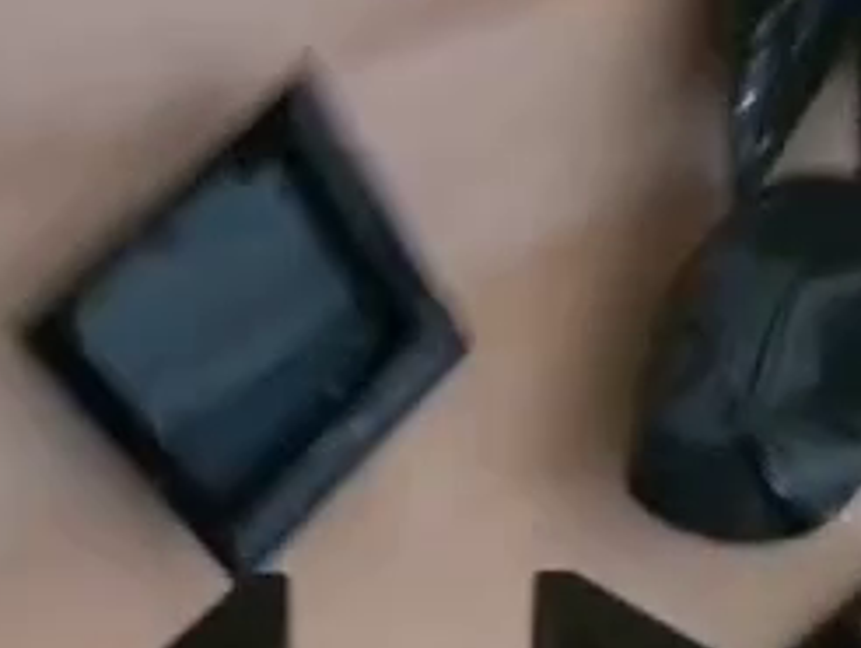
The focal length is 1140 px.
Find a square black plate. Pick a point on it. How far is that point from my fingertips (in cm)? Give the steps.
Where the fingertips would meet: at (421, 633), depth ≈ 11.0 cm
Square black plate: at (250, 338), depth ≈ 19.1 cm
Ahead = object depth - fingertip depth = 19.1 - 11.0 = 8.1 cm
Right of the fingertips ≈ -2.1 cm
Down from the fingertips ≈ -3.5 cm
Straight-line distance = √(ahead² + right² + down²) = √(8.1² + (-2.1)² + (-3.5)²) = 9.1 cm
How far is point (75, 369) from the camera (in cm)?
17.8
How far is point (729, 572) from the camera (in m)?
0.298
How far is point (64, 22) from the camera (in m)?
0.171
